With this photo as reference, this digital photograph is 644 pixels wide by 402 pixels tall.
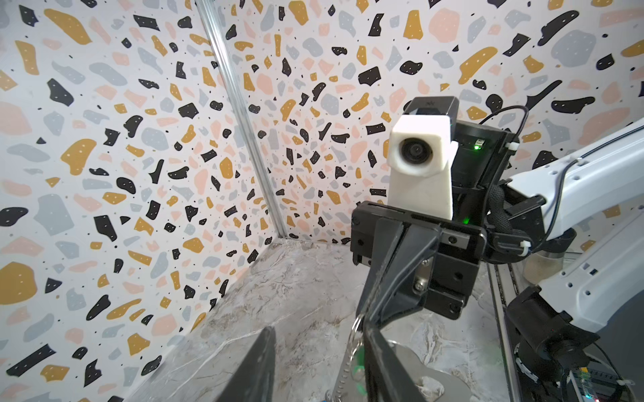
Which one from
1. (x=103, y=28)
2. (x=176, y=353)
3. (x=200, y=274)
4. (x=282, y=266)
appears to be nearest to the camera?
(x=103, y=28)

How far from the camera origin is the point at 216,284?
736mm

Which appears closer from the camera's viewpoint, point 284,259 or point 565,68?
point 565,68

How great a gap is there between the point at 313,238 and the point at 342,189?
268 millimetres

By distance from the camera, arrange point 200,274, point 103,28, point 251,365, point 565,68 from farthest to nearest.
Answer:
point 200,274, point 103,28, point 565,68, point 251,365

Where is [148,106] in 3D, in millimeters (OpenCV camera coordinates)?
(-421, -247, 559)

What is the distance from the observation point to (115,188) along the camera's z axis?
0.51 metres

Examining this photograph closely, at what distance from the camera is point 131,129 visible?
532mm

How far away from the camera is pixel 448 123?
13.4cm

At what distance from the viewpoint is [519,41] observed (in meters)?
0.44

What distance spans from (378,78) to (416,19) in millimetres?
129

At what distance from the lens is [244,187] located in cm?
82.6

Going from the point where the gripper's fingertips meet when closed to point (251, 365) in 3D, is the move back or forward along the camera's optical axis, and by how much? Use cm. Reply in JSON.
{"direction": "back", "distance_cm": 2.2}

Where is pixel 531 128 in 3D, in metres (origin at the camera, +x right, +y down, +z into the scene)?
(0.470, -0.173, 0.493)

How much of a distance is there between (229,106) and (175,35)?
0.683ft

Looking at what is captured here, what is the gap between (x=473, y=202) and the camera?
22.6 cm

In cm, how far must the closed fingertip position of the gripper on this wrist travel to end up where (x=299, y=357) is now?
48.8

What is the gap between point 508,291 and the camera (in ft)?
1.72

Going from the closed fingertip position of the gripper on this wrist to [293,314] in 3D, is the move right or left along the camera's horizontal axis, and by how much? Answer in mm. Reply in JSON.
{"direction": "left", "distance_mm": 65}

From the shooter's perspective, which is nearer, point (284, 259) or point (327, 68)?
point (327, 68)

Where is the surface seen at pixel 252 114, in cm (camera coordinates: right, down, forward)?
(-22.8, -31.9, 79.0)

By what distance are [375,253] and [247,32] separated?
76.7 centimetres

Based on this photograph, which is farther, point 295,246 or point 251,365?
point 295,246

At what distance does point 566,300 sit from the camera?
30.7 cm

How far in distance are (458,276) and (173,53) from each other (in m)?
0.80

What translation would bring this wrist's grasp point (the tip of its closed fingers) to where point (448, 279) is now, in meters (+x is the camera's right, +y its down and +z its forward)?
(0.103, -0.002, 0.081)

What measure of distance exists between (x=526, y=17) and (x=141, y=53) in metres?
0.83
